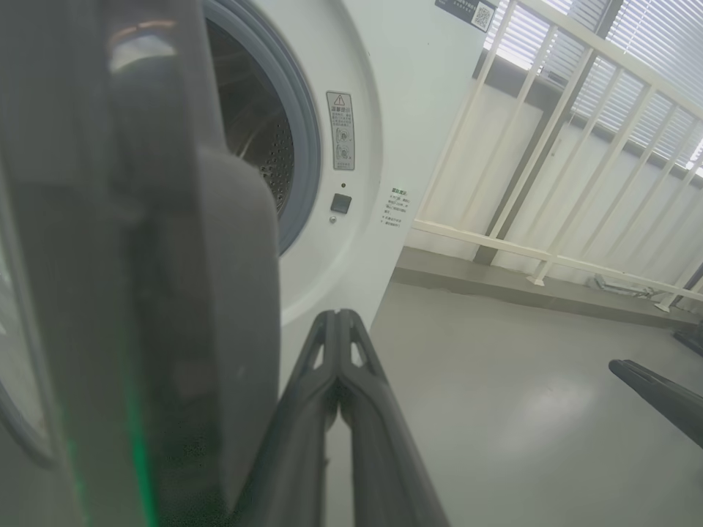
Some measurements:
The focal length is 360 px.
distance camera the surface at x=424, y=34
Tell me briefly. The camera depth at the surface at x=424, y=34 is 0.37 metres.
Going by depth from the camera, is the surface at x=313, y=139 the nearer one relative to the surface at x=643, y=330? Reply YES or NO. YES.
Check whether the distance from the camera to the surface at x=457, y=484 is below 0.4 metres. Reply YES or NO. NO.
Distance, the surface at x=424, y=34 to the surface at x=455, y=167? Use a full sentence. A straight line from the surface at x=424, y=34 to the surface at x=455, y=167 would be 1.20 metres long.
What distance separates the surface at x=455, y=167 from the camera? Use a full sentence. The distance between the lens and the surface at x=455, y=167 is 1.50 metres.
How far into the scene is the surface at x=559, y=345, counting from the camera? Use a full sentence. The surface at x=559, y=345 appears at a camera distance of 1.41 metres.
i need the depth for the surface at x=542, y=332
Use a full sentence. Judging by eye, the surface at x=542, y=332 is 1.47 metres from the camera.
